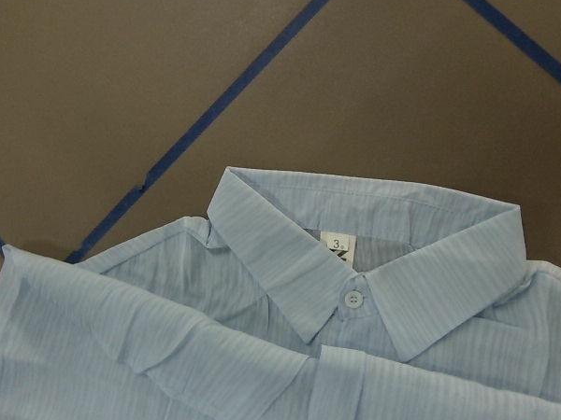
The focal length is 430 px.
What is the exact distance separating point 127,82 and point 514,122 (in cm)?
28.9

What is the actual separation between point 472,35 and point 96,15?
0.969 ft

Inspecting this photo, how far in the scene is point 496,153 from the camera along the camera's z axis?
28.8 centimetres

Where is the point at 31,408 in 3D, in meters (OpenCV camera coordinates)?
(-0.183, 0.146, 0.317)

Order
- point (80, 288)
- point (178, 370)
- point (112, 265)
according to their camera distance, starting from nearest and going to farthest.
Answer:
point (178, 370) → point (80, 288) → point (112, 265)

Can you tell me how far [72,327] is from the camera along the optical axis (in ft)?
1.035

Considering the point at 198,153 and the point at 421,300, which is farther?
the point at 198,153

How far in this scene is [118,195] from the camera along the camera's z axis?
1.121ft

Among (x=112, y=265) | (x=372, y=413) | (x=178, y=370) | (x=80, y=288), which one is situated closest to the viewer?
(x=372, y=413)

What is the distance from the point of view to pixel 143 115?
0.342 metres

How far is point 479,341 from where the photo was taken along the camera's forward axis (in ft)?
0.867

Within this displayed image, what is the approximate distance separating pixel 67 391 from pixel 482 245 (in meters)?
0.303

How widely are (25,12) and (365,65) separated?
0.976ft

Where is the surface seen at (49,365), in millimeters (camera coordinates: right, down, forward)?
(-170, 114, 318)

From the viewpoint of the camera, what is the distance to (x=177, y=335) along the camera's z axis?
0.945 ft

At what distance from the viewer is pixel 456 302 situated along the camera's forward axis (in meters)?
0.264

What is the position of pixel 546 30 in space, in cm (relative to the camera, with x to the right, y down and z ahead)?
(17.7, -12.0, 28.5)

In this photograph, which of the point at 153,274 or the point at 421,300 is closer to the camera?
the point at 421,300

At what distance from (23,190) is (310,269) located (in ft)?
0.824

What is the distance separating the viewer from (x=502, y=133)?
0.288 meters

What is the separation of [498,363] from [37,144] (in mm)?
380

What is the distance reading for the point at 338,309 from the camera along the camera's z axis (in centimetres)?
28.4
